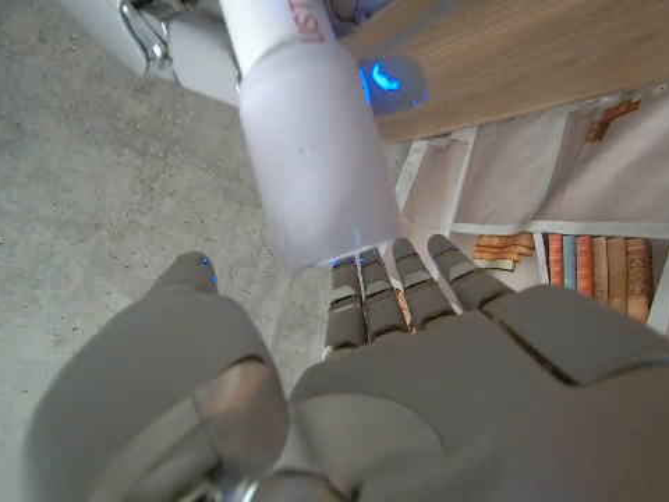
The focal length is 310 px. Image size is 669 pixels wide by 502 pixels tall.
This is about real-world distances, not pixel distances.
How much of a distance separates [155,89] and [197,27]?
0.65m

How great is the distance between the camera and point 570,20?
1.241 feet

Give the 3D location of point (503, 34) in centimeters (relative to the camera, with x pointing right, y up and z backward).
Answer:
(23.6, 27.7, -43.1)

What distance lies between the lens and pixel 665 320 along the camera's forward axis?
1.136 feet

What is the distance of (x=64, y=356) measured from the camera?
0.62m

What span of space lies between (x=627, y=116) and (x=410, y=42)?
0.33m

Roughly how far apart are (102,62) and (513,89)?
0.74 meters

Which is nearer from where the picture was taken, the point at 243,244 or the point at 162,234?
the point at 162,234

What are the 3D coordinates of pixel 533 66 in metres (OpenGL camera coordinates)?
(0.298, 0.254, -0.462)

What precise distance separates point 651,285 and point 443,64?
0.42 metres

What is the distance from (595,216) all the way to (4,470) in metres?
1.10

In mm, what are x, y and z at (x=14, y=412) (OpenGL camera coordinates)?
(-600, -279, -597)

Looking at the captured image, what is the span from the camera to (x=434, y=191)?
2.440 feet

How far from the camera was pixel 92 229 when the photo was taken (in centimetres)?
62.1

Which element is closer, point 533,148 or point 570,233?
point 570,233

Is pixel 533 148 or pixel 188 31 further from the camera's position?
pixel 533 148

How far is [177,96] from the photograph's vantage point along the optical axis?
65.7 centimetres

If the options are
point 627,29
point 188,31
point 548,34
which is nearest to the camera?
point 188,31

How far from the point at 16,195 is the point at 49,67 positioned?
0.21 meters

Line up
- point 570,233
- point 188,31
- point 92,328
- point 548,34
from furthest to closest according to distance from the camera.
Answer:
point 92,328 > point 570,233 > point 548,34 > point 188,31

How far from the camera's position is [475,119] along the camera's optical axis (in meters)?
0.63

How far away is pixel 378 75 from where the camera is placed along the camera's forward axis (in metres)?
0.09

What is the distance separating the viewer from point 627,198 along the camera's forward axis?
0.41 meters
